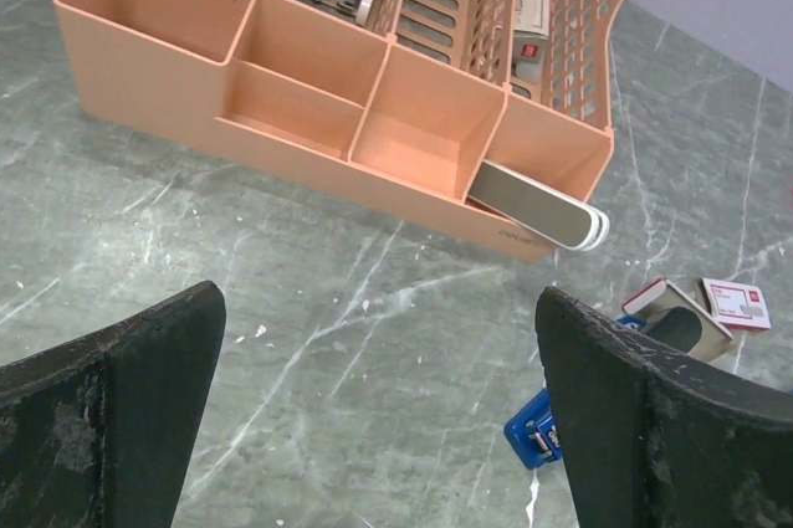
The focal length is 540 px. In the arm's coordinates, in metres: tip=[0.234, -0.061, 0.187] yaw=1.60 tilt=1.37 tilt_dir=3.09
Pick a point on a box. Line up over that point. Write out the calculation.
Box: pixel (736, 298)
Spot straight below the gripper: (261, 397)
Error right in the picture ≈ 0.387 m
Error up in the picture ≈ 0.108 m
Picture right, in the arm's axes = (cos(yaw), sin(yaw)) = (cos(1.60), sin(1.60)) = (-0.029, 1.000)
Picture up, in the arm's axes = (-sin(yaw), cos(yaw)) = (-1.000, -0.029)
Move = error right * picture right + error up * picture up = 0.387 * (-0.029, 1.000) + 0.108 * (-1.000, -0.029) = (-0.119, 0.384) m
Goal = tip + move = (0.234, -0.061) + (-0.119, 0.384) = (0.115, 0.323) m
Length of the move = sqrt((-0.119)^2 + 0.384^2) = 0.402 m
Lined up already (within 0.02 m)? 0.402 >= 0.02, so no
